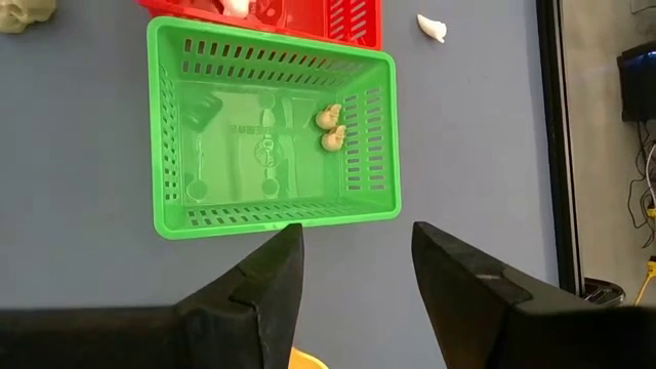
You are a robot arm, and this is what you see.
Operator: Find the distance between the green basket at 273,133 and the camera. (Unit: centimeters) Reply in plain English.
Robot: The depth is 24.8cm.
